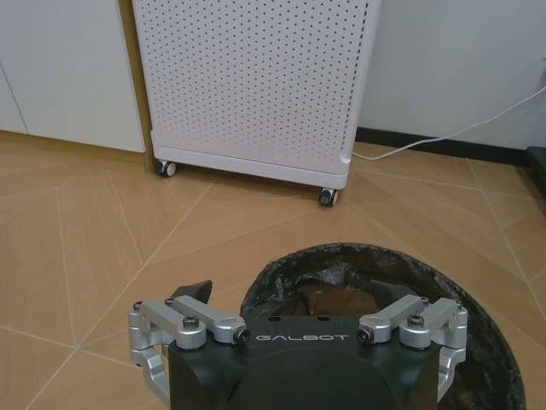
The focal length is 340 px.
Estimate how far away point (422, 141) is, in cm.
120.3
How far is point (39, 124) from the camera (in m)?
1.012
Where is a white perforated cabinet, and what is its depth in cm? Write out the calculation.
Position in the image: (256, 85)
Endpoints: (148, 101), (361, 101)
Apparent size = 361 - 148 = 213 px
Physical size ≈ 54.7 cm
Depth = focal length · physical size / apparent size = 340 · 54.7 / 213 = 87.3 cm
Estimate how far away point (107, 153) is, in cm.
105.6
